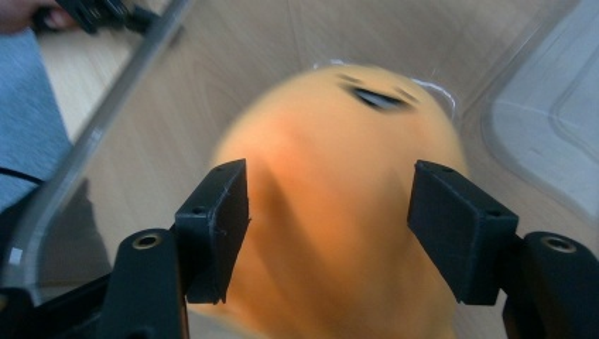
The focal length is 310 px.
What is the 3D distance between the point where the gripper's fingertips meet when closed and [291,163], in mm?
15

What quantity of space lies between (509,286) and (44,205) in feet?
1.01

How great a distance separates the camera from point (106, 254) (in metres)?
0.22

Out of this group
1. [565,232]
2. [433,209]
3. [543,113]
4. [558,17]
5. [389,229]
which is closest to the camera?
[433,209]

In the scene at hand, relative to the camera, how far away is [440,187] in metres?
0.08

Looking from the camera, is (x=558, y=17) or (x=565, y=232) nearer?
(x=565, y=232)

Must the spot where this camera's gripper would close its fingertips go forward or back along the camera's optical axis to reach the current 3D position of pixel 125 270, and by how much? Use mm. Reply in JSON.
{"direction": "back", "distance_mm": 54}

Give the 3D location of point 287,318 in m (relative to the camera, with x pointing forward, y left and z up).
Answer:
(0.099, 0.004, -0.048)

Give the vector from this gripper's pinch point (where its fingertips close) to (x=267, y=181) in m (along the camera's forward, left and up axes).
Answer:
(0.006, 0.021, 0.002)

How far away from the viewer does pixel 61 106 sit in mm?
273

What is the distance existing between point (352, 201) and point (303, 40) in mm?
208

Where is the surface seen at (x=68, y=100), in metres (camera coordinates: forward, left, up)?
(0.275, 0.208, 0.061)

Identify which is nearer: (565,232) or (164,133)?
(565,232)

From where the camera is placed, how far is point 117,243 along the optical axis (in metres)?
0.22

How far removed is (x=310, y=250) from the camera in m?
0.10

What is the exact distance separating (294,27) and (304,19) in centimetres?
1.3

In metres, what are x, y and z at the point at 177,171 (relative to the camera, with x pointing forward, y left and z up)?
(0.240, 0.095, -0.002)

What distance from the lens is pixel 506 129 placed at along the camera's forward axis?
22.5cm

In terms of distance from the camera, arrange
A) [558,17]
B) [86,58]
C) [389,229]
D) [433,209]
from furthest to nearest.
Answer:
1. [86,58]
2. [558,17]
3. [389,229]
4. [433,209]

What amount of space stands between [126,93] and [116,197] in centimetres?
9.5

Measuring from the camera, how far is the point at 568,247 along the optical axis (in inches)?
2.51

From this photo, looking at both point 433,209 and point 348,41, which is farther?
point 348,41

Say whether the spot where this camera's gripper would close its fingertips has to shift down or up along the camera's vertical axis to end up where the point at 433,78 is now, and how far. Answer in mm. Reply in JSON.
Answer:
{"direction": "up", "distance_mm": 80}

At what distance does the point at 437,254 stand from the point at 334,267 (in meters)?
0.03

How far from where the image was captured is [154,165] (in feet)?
0.80

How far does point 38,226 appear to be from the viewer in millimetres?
237

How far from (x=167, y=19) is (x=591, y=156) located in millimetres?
367
